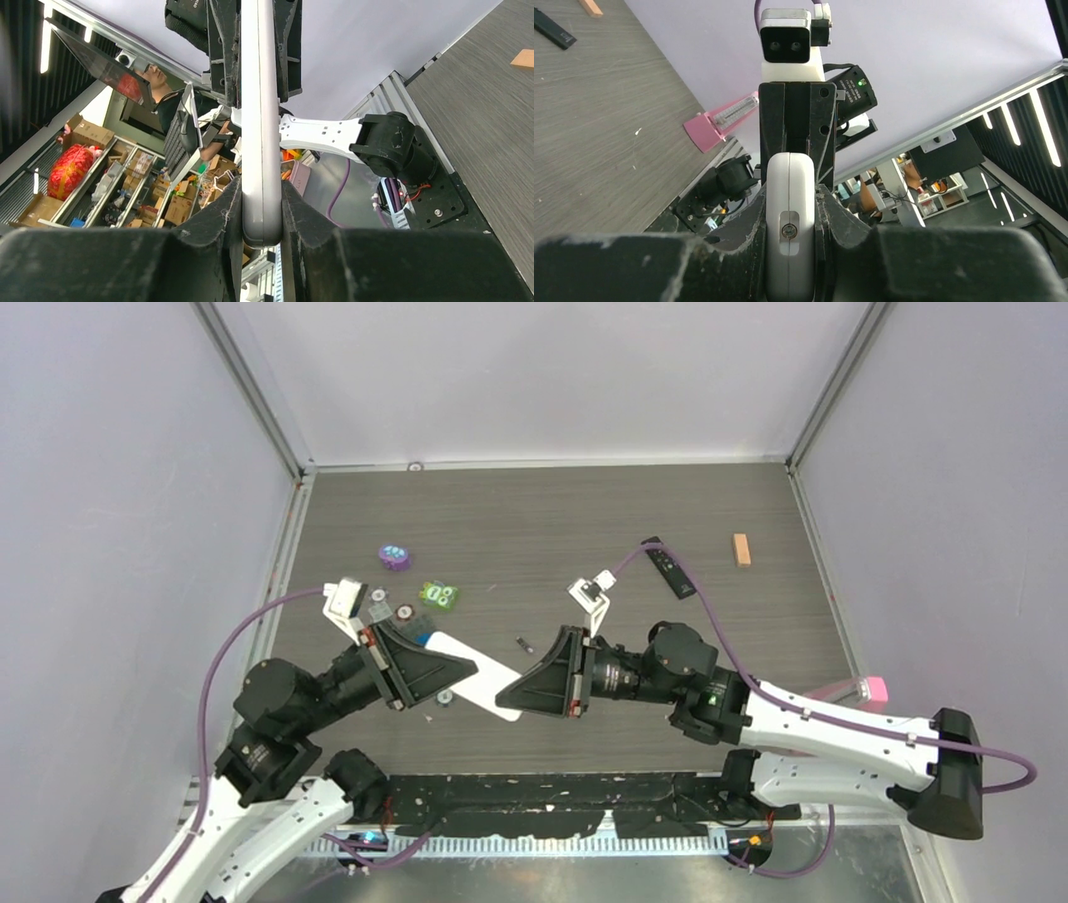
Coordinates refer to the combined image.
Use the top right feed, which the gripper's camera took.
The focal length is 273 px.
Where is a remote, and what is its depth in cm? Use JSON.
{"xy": [789, 189], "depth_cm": 9.7}
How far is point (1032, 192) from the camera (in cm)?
392.8
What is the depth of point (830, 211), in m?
0.097
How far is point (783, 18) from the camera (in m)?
0.218
